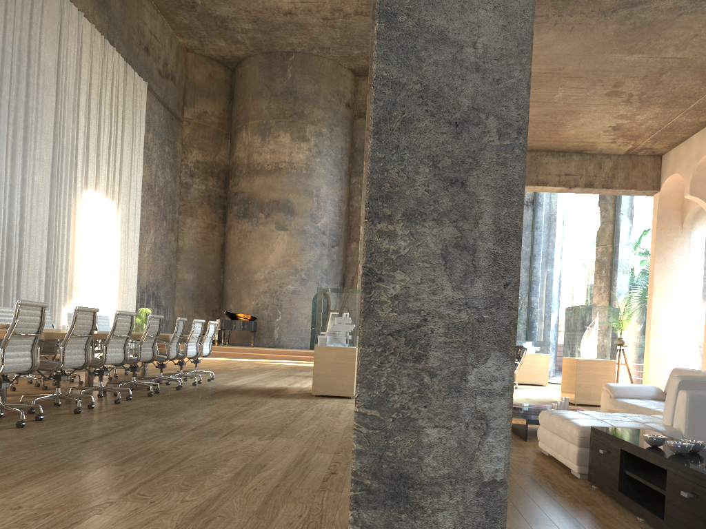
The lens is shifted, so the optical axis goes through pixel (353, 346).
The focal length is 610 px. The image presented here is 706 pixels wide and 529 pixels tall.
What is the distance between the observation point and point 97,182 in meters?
16.5

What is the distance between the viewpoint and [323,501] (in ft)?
10.3

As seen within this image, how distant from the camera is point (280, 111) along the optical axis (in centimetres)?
2292

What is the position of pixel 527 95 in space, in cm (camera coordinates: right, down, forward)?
(49, -70, 170)

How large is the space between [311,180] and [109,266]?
29.1 feet

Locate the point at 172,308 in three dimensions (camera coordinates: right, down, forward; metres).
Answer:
(-6.93, -1.47, 23.28)

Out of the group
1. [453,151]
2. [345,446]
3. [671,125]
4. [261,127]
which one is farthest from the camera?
[261,127]

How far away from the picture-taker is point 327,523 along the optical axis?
277cm

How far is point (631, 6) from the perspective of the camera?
5.24m

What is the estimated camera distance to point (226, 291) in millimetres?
24269

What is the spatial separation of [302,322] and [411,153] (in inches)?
850

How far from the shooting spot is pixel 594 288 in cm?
1360

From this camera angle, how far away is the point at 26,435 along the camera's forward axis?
4.52 metres

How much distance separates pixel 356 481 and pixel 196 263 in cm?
2323

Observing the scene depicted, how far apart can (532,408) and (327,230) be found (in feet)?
59.5

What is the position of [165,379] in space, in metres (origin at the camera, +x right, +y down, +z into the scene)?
(-2.66, 0.47, 8.58)

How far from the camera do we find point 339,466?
4007 millimetres

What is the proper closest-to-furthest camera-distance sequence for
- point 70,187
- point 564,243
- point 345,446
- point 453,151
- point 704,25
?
point 453,151, point 345,446, point 704,25, point 70,187, point 564,243

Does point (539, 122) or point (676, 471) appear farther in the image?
point (539, 122)

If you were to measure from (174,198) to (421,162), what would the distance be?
74.9ft

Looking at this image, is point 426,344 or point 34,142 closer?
point 426,344

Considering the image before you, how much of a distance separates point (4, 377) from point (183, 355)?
453cm

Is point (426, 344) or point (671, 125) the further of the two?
point (671, 125)
